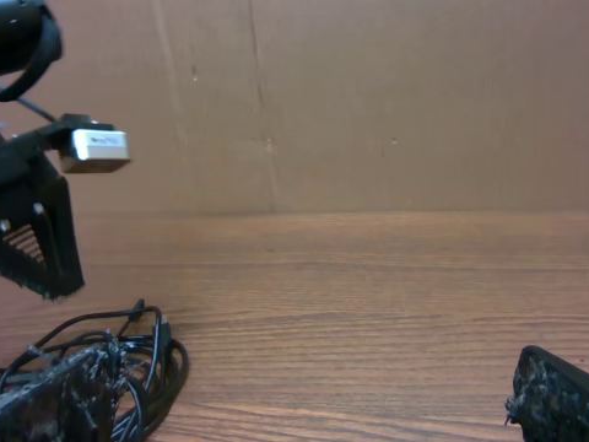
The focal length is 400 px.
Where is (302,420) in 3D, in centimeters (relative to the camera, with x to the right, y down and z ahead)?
(0.7, 15.0, 30.0)

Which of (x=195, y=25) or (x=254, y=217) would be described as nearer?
(x=195, y=25)

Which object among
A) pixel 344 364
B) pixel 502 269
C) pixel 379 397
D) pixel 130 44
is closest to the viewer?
pixel 379 397

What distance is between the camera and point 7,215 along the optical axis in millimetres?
254

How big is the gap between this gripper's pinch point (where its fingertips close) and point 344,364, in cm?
26.9

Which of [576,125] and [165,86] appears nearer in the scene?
[576,125]

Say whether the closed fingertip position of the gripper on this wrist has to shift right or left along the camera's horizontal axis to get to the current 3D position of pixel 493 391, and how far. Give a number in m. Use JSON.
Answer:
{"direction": "right", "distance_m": 0.149}

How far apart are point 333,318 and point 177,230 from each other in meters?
0.345

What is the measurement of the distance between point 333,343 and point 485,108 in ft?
1.295

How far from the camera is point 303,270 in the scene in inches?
19.35

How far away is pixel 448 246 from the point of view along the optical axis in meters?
0.507

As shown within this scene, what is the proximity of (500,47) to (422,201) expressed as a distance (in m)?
0.237

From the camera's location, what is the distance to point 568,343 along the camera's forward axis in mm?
331

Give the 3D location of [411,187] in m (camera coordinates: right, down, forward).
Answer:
(0.182, -0.052, 0.604)

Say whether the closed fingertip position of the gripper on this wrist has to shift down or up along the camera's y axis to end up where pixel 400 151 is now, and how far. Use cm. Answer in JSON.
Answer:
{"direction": "up", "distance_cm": 13.8}

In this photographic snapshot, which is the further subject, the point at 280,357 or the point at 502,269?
the point at 502,269

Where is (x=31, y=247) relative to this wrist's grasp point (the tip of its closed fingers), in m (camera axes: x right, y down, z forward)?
(-0.180, -0.017, 0.180)

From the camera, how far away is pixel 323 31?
0.544m

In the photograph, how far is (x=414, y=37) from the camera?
523mm

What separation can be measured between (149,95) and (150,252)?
0.244 meters

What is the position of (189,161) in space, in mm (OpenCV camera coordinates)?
(-169, -97, 660)

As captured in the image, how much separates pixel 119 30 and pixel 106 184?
253 millimetres

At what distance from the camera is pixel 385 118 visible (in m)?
0.572

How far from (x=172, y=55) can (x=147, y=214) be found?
271 mm

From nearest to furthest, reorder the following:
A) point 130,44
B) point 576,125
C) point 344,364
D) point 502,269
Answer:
point 344,364
point 502,269
point 576,125
point 130,44

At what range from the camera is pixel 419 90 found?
0.548m

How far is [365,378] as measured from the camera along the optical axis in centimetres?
32.7
